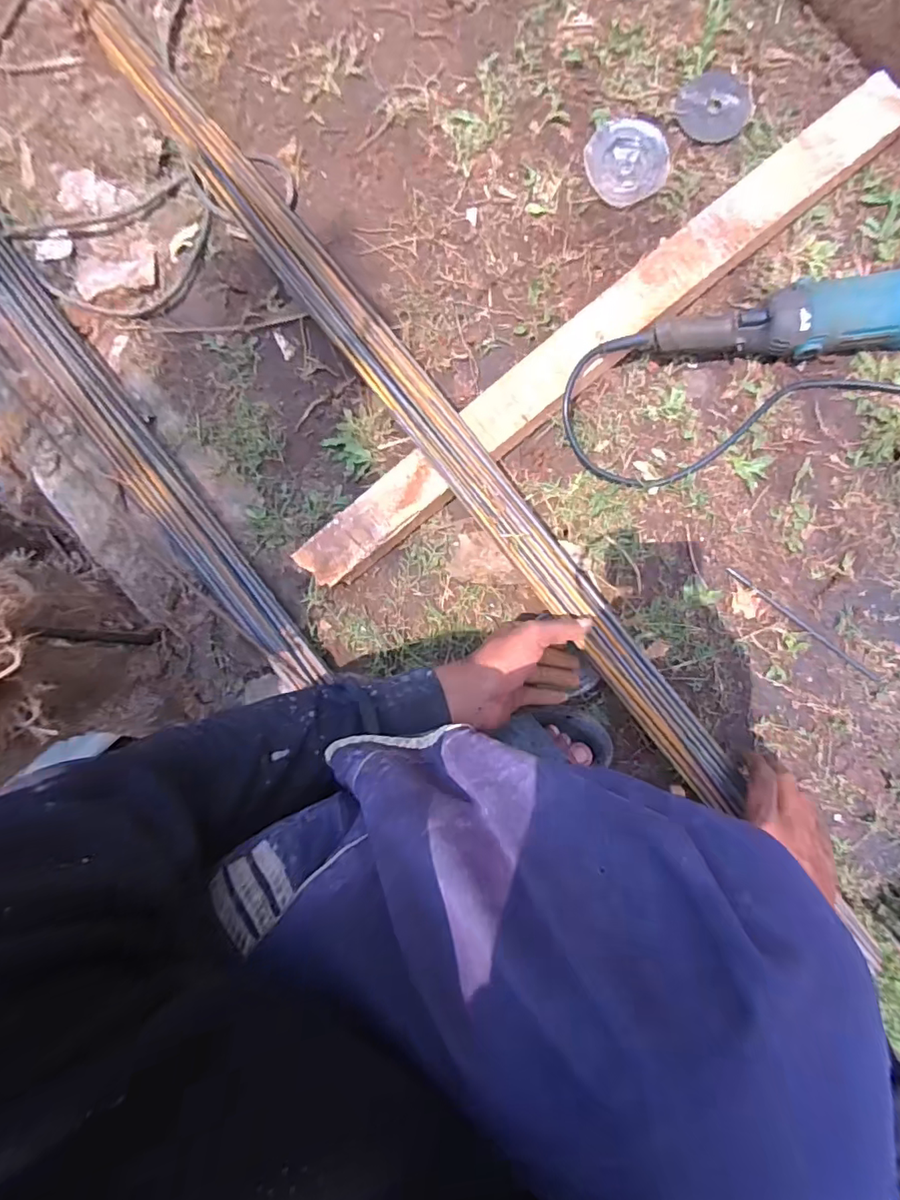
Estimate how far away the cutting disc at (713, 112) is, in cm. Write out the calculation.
Edges: (674, 106), (752, 106)
Physical size ≈ 8.4 cm
Size in the image = 752 − 674 = 78 px
Focal length ≈ 530 px
Distance = focal length × physical size ÷ size in the image = 530 × 8.4 ÷ 78 = 57.1 cm
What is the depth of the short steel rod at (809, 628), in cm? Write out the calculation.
Edges: (726, 568), (880, 681)
Physical size ≈ 19.9 cm
Size in the image = √((880 − 726)² + (681 − 568)²) = 191 px
Distance = focal length × physical size ÷ size in the image = 530 × 19.9 ÷ 191 = 55.2 cm
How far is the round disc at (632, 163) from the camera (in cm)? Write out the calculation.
Edges: (625, 118), (625, 208)
Physical size ≈ 9.8 cm
Size in the image = 208 − 118 = 90 px
Distance = focal length × physical size ÷ size in the image = 530 × 9.8 ÷ 90 = 57.7 cm
